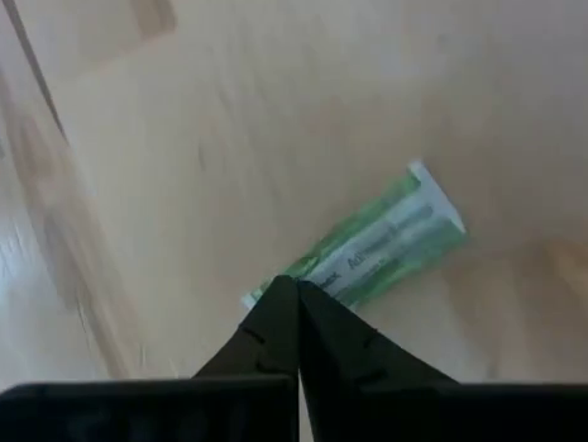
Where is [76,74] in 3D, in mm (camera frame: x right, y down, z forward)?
(-69, -46, 124)

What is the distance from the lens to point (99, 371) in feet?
0.434

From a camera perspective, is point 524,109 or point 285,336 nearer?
point 285,336

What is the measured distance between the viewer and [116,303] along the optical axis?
0.129m

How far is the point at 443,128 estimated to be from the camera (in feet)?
0.360

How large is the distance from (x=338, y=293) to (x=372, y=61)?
0.205 feet

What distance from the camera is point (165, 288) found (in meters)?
0.126

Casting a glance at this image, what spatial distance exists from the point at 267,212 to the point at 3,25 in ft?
0.350

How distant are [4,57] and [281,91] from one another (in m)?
0.093

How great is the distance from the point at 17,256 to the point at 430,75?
0.464ft

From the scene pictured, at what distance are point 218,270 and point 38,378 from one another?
7.8cm

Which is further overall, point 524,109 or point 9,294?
point 9,294

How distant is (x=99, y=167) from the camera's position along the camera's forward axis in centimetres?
12.6

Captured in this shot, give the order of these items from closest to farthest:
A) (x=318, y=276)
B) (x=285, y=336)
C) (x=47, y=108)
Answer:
1. (x=285, y=336)
2. (x=318, y=276)
3. (x=47, y=108)

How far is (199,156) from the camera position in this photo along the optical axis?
121mm

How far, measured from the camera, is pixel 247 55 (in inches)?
4.59

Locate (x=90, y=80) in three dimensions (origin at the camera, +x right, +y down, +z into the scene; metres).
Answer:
(-0.064, -0.044, 0.124)

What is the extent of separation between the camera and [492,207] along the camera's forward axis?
10.7 cm

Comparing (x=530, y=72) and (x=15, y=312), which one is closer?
(x=530, y=72)

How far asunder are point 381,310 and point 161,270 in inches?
2.64

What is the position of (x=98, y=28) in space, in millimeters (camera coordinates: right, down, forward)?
(-61, -59, 122)

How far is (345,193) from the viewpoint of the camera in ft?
0.359

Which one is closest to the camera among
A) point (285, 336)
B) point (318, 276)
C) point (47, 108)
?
point (285, 336)
